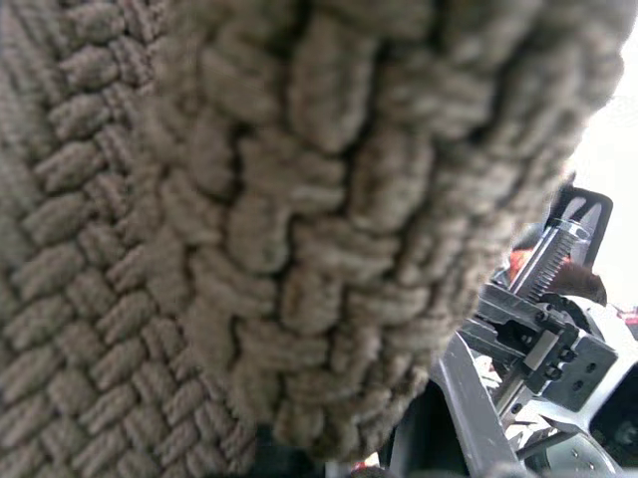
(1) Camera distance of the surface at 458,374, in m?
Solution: 0.070
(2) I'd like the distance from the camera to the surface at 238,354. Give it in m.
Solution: 0.052
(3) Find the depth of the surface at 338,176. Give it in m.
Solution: 0.042
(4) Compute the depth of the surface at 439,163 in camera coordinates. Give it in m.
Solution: 0.041
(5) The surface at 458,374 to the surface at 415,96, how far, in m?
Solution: 0.052
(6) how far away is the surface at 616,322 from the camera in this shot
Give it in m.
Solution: 0.170
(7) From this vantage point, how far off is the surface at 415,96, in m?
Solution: 0.038
